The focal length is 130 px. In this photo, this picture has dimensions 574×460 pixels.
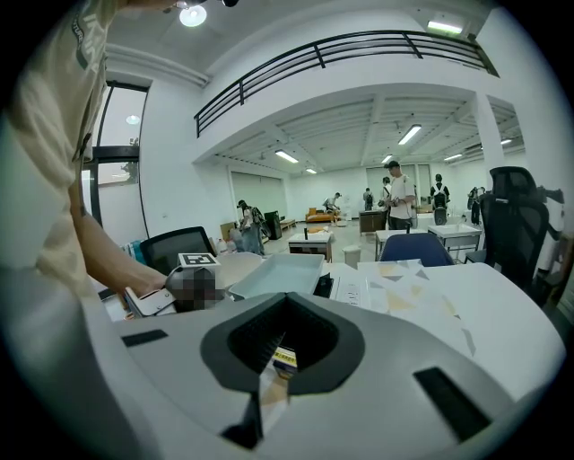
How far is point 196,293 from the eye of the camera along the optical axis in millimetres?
155

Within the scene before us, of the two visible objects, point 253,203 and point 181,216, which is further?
point 253,203

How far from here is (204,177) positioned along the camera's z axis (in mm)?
2918

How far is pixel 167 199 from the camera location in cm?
220.5

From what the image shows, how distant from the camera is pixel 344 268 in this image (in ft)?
1.716

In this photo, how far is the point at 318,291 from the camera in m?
0.302

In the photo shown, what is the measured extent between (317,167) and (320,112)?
319.1 centimetres

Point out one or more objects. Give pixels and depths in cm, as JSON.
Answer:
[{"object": "pan", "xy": [278, 273], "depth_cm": 35.6}]

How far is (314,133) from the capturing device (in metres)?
2.749

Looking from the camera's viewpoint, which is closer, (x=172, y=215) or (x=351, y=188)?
(x=172, y=215)

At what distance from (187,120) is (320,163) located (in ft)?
14.961

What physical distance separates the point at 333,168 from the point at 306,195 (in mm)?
1602

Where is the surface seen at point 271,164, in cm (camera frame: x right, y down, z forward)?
(-57.6, -226.2, 464.9)

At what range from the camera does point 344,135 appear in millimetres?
2847

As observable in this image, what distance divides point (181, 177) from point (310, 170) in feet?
14.427

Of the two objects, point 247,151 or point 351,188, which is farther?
point 351,188

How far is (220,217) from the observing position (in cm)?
332.8

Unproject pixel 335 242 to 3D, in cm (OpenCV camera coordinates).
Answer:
(128.8, 39.8, 344.6)
